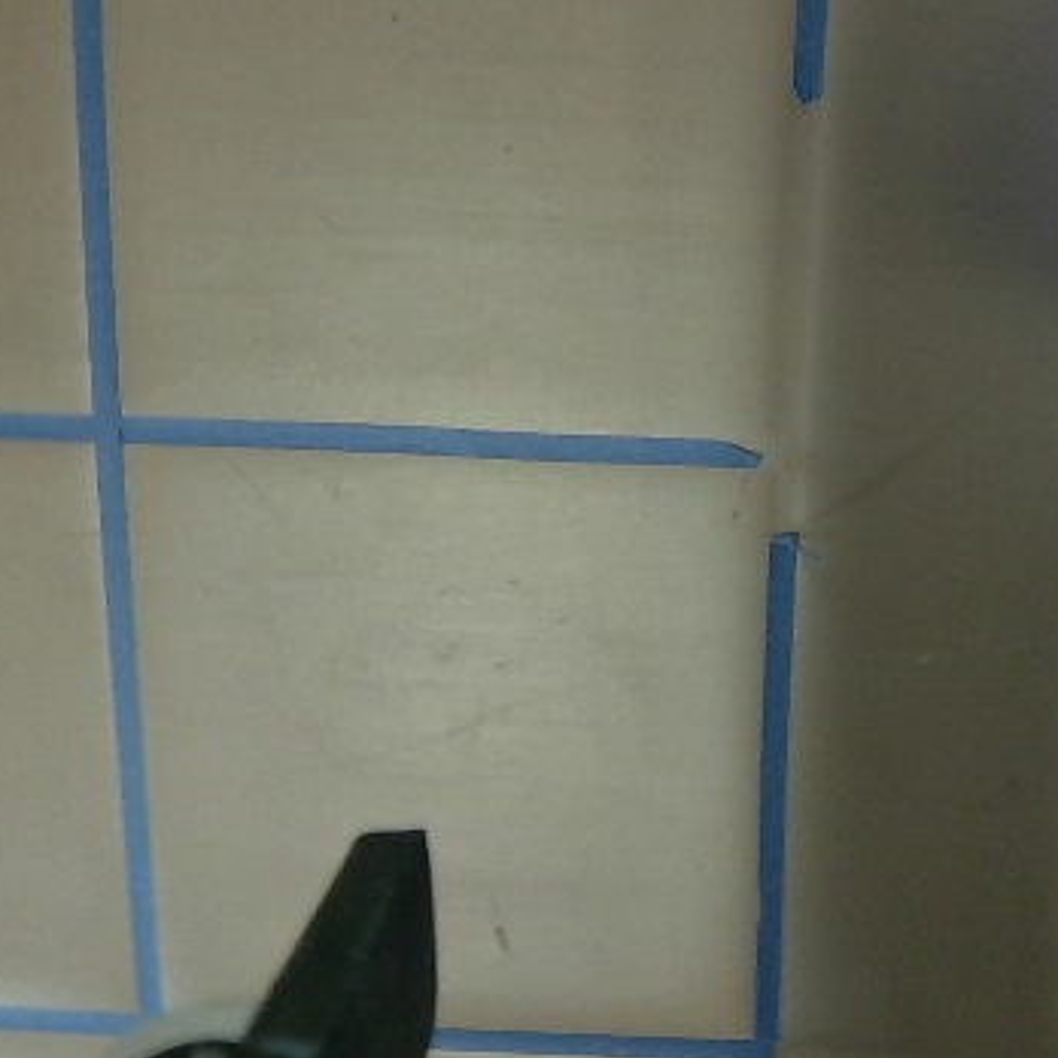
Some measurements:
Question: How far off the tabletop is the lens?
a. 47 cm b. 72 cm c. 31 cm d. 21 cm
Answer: a

